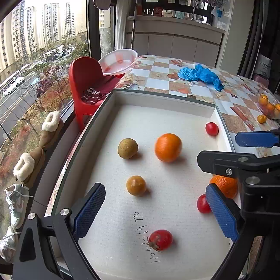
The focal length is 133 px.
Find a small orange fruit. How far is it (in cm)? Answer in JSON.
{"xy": [136, 185], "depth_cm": 13.4}
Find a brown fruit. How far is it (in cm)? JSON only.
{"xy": [128, 148], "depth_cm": 16.1}
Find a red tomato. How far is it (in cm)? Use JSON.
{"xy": [160, 239], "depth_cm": 10.0}
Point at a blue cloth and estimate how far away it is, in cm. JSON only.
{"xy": [201, 74], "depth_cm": 37.6}
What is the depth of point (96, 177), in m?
0.15
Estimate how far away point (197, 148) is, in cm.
20.2
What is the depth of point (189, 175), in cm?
17.1
